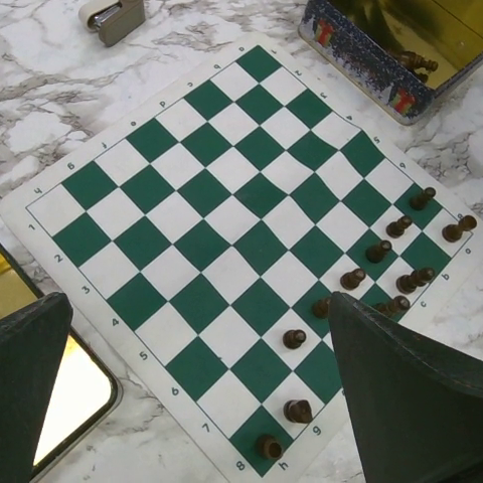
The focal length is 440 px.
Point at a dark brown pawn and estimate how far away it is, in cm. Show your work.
Pixel: (454, 230)
Edge pixels: (444, 237), (475, 220)
Size in pixels = sqrt((475 - 444)^2 + (237 - 220)^2) = 35 px
Real size ≈ 3.2 cm
Distance from the camera = focal length * real size / size in pixels = 440 * 3.2 / 35 = 40.2 cm
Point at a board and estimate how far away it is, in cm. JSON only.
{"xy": [198, 223], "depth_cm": 39.2}
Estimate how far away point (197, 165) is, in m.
0.414
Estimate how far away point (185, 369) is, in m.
0.348
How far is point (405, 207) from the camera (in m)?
0.420
